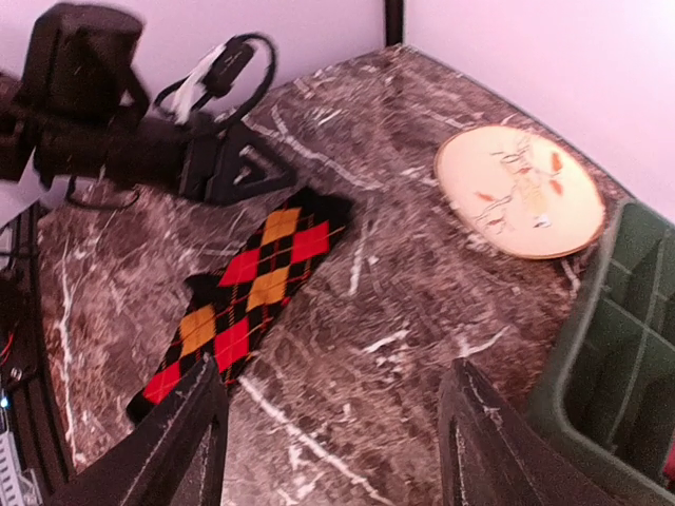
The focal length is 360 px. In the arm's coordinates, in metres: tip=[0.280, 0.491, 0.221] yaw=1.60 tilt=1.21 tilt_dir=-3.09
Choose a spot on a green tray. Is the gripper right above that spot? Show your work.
Green tray: pixel (601, 406)
Going straight down, the gripper lands at: (344, 447)
Offset right in the picture ≈ 0.205 m
Offset up in the picture ≈ 0.003 m
Picture right, in the arm's axes = (cos(yaw), sin(yaw)) = (cos(1.60), sin(1.60)) = (-0.029, 1.000)
Picture up, in the arm's axes = (-sin(yaw), cos(yaw)) = (-1.000, -0.029)
Move = offset right * picture right + offset up * picture up = 0.205 * (-0.029, 1.000) + 0.003 * (-1.000, -0.029) = (-0.009, 0.205) m
Target = tip + move = (0.280, 0.491) + (-0.009, 0.205) = (0.271, 0.696) m
Distance to move = sqrt((-0.009)^2 + 0.205^2) = 0.205 m
Lined up (within 0.02 m)? 0.205 >= 0.02, so no
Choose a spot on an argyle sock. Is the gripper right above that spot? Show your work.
Argyle sock: pixel (237, 300)
Going straight down, the gripper lands at: (344, 447)
Offset right in the picture ≈ -0.096 m
Offset up in the picture ≈ 0.126 m
Picture right, in the arm's axes = (cos(yaw), sin(yaw)) = (cos(1.60), sin(1.60)) = (-0.029, 1.000)
Picture up, in the arm's axes = (-sin(yaw), cos(yaw)) = (-1.000, -0.029)
Move = offset right * picture right + offset up * picture up = -0.096 * (-0.029, 1.000) + 0.126 * (-1.000, -0.029) = (-0.123, -0.100) m
Target = tip + move = (0.280, 0.491) + (-0.123, -0.100) = (0.157, 0.391) m
Distance to move = sqrt((-0.123)^2 + (-0.100)^2) = 0.159 m
Lined up (within 0.02 m)? 0.159 >= 0.02, so no
